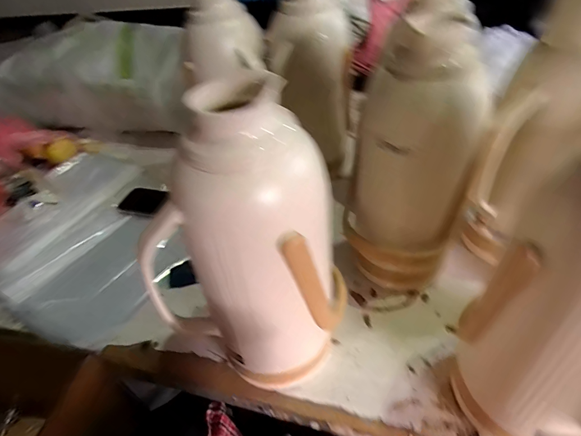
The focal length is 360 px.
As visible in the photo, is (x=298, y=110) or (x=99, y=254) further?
(x=99, y=254)

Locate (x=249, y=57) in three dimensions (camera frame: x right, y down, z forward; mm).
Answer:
(-72, -281, 635)

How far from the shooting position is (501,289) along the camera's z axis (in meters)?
0.329

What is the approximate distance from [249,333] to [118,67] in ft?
2.601

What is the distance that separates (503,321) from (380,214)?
203mm

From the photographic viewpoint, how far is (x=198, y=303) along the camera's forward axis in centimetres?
61.4

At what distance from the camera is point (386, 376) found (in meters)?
0.500

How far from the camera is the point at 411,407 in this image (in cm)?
46.6

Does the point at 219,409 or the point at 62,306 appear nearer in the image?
the point at 219,409

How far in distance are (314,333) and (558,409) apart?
0.242 m

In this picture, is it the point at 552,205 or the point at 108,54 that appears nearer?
the point at 552,205

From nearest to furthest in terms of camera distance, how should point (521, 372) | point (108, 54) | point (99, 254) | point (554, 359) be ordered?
point (554, 359) < point (521, 372) < point (99, 254) < point (108, 54)

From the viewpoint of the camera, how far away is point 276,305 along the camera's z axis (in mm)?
383

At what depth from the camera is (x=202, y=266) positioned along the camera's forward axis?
34.7cm

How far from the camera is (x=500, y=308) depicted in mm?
340

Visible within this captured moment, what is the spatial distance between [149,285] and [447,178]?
369 millimetres

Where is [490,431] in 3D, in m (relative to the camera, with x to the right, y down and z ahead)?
(0.235, 0.250, 0.426)

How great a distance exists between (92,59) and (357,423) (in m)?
1.061

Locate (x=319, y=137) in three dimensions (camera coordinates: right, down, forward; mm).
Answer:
(58, -158, 717)

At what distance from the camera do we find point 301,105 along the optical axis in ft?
2.174

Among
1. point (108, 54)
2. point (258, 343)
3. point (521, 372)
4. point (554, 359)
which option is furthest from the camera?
point (108, 54)

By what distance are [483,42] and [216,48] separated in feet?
2.888

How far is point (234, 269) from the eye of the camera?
34.9cm
